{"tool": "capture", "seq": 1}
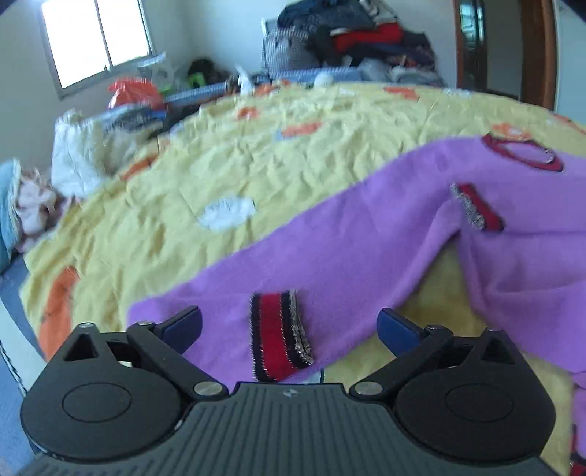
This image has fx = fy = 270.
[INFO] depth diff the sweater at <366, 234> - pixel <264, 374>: 84 mm.
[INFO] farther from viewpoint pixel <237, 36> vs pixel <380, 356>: Pixel <237, 36>.
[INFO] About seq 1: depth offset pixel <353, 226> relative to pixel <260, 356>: 87 mm.
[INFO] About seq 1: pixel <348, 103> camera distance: 532 mm.
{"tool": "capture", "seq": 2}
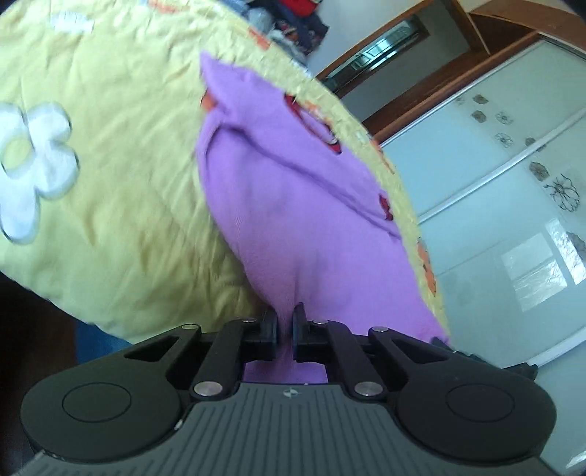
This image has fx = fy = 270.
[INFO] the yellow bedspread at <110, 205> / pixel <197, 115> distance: 160 mm.
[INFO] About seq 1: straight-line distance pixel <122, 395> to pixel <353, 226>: 228 mm.
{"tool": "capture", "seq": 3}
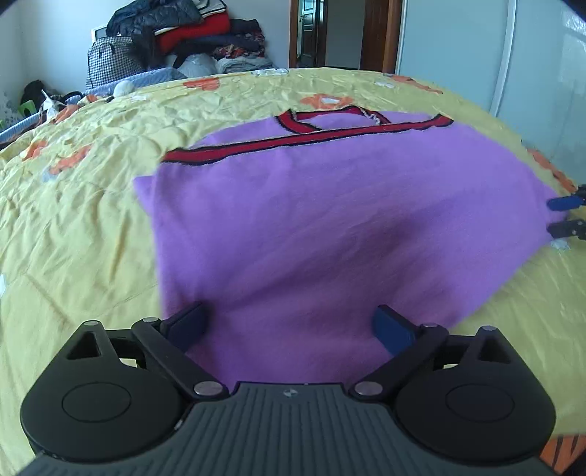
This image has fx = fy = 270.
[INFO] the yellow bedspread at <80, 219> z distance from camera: 203 mm.
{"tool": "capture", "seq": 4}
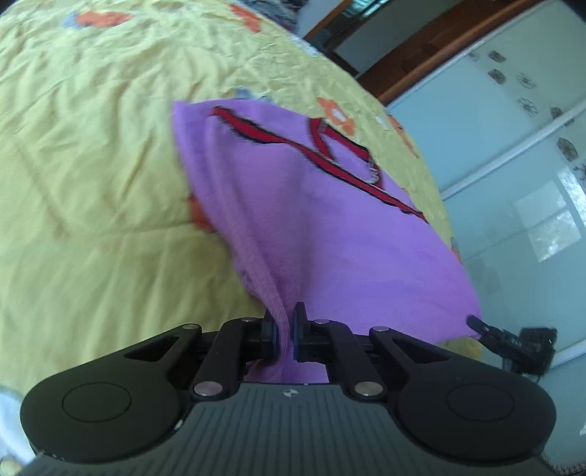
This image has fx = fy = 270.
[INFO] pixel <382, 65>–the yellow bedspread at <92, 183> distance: 2926 mm.
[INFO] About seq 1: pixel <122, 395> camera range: 50 mm.
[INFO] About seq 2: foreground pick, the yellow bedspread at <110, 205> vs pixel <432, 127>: The yellow bedspread at <110, 205>.
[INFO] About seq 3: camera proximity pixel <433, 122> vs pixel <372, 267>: Pixel <372, 267>.
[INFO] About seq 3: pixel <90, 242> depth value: 185 mm.
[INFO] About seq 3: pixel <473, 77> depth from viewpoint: 752 mm.
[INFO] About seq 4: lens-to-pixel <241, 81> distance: 305 mm.
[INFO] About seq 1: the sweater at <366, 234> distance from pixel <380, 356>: 115 mm.
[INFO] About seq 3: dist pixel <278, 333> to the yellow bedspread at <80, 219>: 214 mm.
